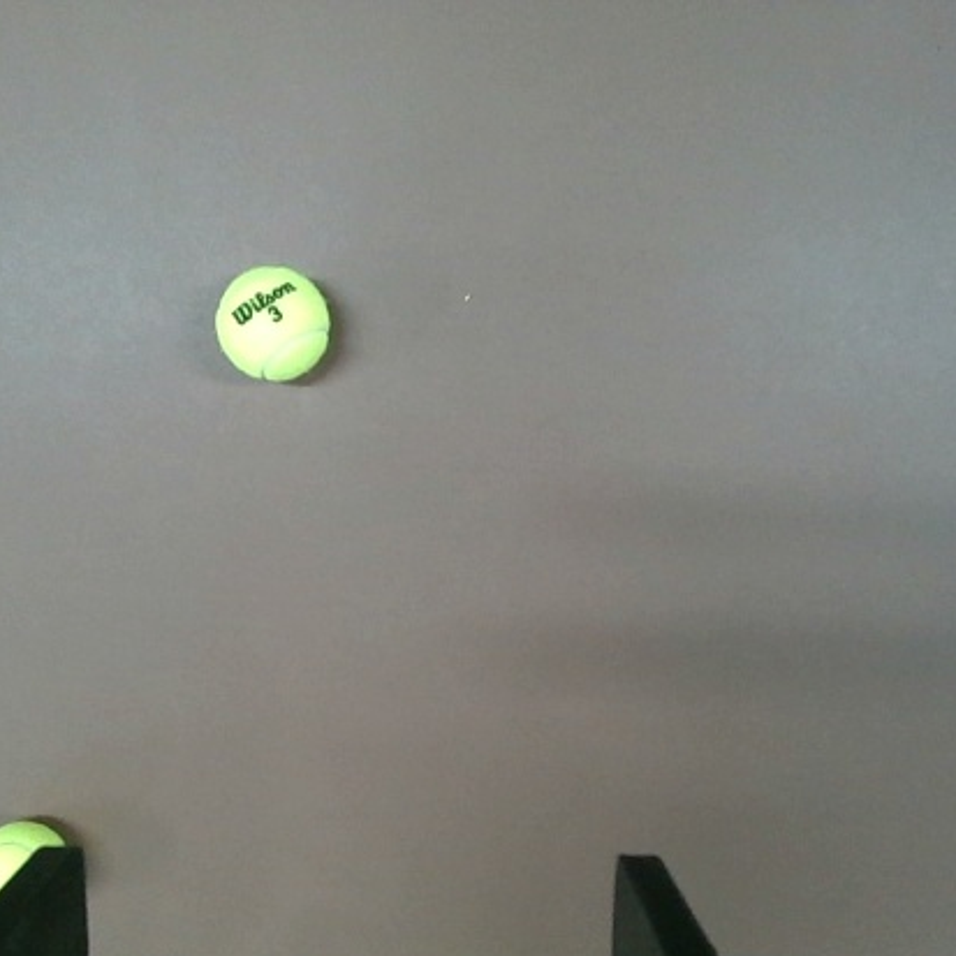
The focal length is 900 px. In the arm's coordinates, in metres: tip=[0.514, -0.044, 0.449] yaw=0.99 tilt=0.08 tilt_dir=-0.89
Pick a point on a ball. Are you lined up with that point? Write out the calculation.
Ball: at (274, 320)
Spot straight below the gripper: (408, 550)
Error right in the image ≈ -0.074 m
Error up in the image ≈ 0.146 m
Image right, in the arm's axes = (cos(yaw), sin(yaw)) = (cos(0.99), sin(0.99)) = (0.549, 0.836)
Image up, in the arm's axes = (-sin(yaw), cos(yaw)) = (-0.836, 0.549)
Move = error right * image right + error up * image up = -0.074 * (0.549, 0.836) + 0.146 * (-0.836, 0.549) = (-0.163, 0.018) m
New position = tip + move = (0.514, -0.044) + (-0.163, 0.018) = (0.351, -0.026) m
Distance to move = sqrt((-0.163)^2 + 0.018^2) = 0.164 m
Lined up (within 0.02 m)? 0.164 >= 0.02, so no
